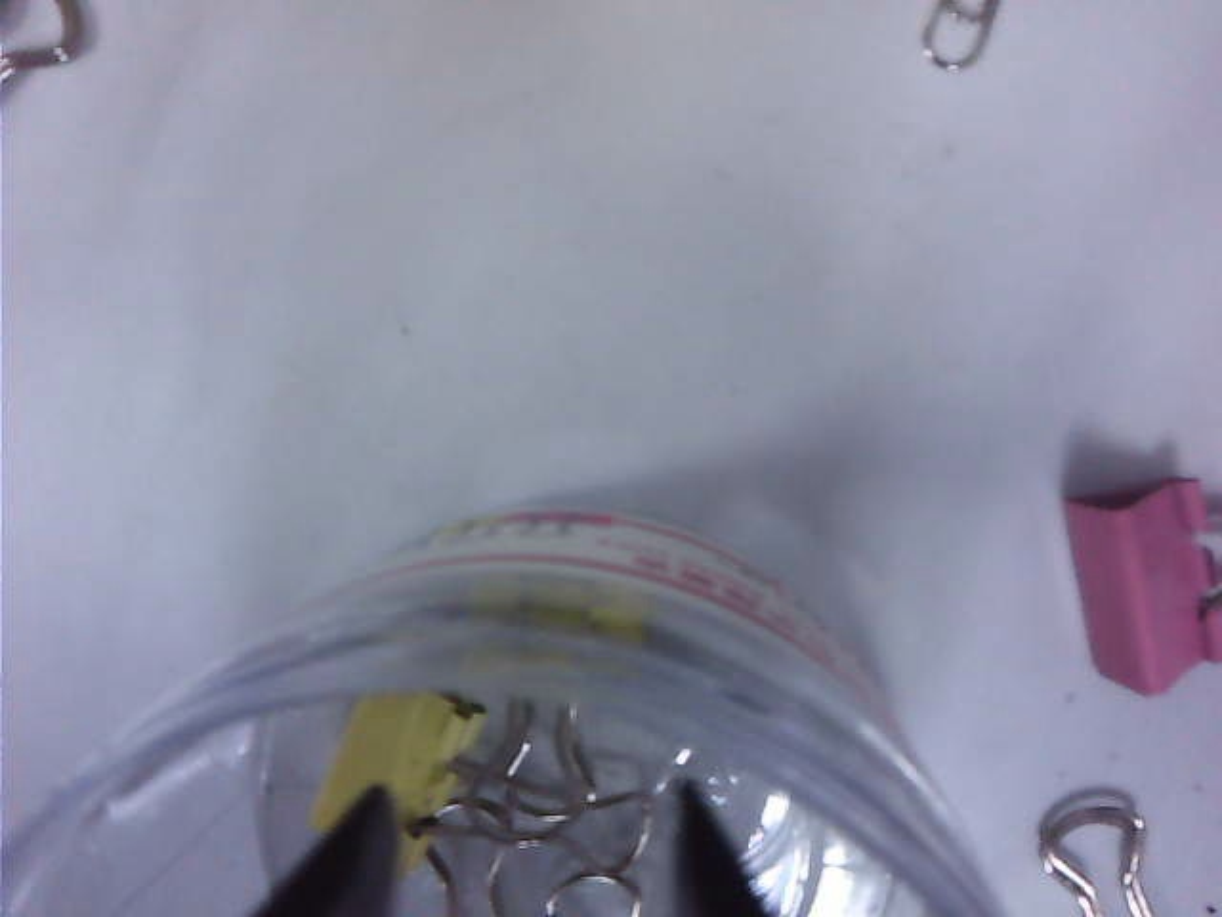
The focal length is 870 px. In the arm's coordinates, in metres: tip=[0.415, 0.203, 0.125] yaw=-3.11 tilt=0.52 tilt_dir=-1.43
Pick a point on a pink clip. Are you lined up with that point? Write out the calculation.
Pink clip: pixel (1148, 577)
Spot straight below the gripper: (574, 707)
Offset right in the picture ≈ 0.075 m
Offset up in the picture ≈ 0.023 m
Picture right, in the arm's axes = (cos(yaw), sin(yaw)) = (cos(-3.11), sin(-3.11)) = (-1.000, -0.032)
Picture up, in the arm's axes = (-sin(yaw), cos(yaw)) = (0.032, -1.000)
Move = offset right × picture right + offset up × picture up = 0.075 × (-1.000, -0.032) + 0.023 × (0.032, -1.000) = (-0.074, -0.025) m
Target = tip + move = (0.415, 0.203) + (-0.074, -0.025) = (0.341, 0.178) m
Length of the move = √((-0.074)² + (-0.025)²) = 0.078 m
Lined up (within 0.02 m)? 0.078 ≥ 0.02, so no
